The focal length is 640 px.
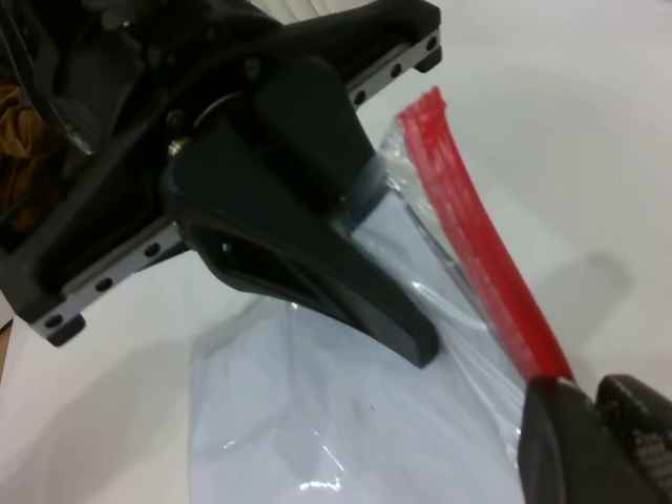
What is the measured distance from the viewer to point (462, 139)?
0.372 m

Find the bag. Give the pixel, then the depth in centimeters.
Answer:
(347, 431), 29.3 centimeters

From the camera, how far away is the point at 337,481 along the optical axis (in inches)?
11.04

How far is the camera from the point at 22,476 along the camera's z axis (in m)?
0.435

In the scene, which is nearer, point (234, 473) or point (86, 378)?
point (234, 473)

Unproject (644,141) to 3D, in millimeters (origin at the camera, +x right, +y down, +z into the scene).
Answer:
(143, -53, 295)

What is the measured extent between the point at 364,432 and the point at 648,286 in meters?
0.132

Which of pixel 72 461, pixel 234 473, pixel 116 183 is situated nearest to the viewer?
pixel 116 183

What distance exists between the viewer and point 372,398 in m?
0.294

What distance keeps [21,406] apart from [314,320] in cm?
28.2

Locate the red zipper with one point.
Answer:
(473, 242)

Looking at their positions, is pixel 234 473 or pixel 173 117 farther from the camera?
pixel 234 473

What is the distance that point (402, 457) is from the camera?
267mm

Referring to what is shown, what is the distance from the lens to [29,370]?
522 millimetres

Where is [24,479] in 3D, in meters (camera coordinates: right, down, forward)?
(-0.205, 0.149, 0.432)

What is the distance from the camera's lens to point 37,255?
0.493 ft

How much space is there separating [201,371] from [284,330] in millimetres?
63

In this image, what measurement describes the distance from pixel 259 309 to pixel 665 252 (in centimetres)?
22.3

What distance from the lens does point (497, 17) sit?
0.429 m
